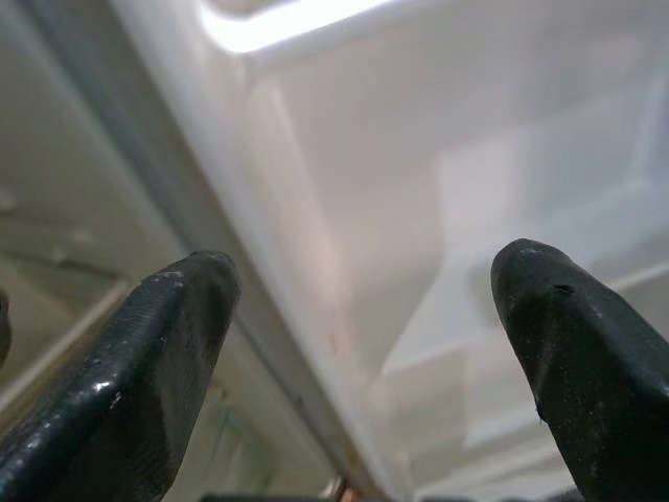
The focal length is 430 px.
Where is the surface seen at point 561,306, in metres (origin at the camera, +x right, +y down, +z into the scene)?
(0.038, 0.010, 0.071)

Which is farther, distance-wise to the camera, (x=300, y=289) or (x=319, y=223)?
(x=319, y=223)

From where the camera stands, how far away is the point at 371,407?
303 mm

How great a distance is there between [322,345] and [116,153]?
0.157 meters

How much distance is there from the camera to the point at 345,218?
27.8 cm

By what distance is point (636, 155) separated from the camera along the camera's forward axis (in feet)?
0.979

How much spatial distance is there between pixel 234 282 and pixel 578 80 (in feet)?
0.829

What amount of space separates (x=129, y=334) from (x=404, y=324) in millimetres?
255

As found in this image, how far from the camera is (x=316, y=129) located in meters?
0.234

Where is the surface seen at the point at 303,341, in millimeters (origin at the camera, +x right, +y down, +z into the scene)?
(-16, 47, 217)

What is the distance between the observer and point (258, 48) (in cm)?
13.7

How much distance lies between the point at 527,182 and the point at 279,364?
245 millimetres

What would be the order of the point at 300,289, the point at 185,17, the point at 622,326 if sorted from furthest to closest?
1. the point at 300,289
2. the point at 185,17
3. the point at 622,326

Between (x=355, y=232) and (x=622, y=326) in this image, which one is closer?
(x=622, y=326)

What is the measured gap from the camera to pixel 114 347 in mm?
60

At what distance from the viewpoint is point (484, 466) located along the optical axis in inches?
18.13

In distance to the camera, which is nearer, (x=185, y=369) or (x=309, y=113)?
(x=185, y=369)

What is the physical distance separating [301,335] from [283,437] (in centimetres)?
37.0

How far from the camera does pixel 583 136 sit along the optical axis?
28.0 cm

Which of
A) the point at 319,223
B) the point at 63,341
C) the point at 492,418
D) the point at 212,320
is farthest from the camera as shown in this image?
the point at 492,418

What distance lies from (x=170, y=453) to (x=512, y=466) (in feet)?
1.629

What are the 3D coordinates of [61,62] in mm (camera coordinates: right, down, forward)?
(-129, -88, 201)

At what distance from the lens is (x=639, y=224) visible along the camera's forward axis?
30.4cm
